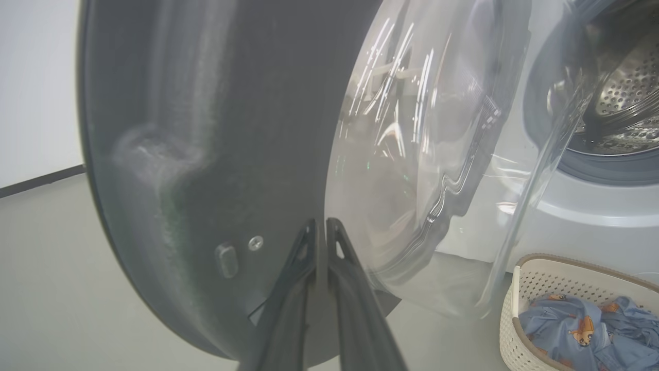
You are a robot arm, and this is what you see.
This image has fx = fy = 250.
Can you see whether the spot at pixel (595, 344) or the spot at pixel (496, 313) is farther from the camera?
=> The spot at pixel (496, 313)
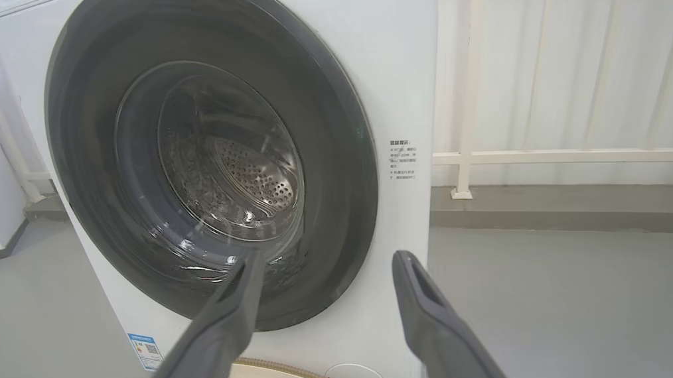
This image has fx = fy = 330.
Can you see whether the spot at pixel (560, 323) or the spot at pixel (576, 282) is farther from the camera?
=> The spot at pixel (576, 282)
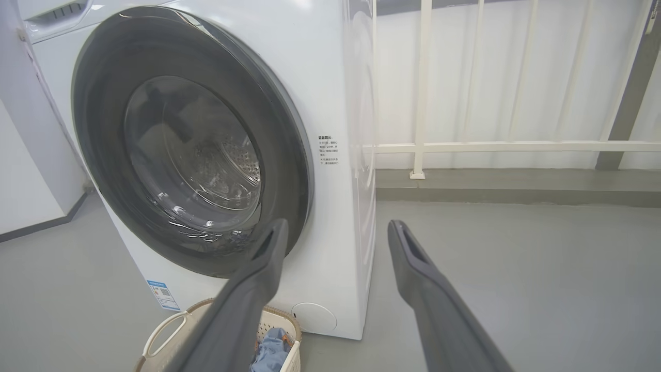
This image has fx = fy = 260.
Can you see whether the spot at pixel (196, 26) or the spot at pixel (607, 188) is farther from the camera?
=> The spot at pixel (607, 188)
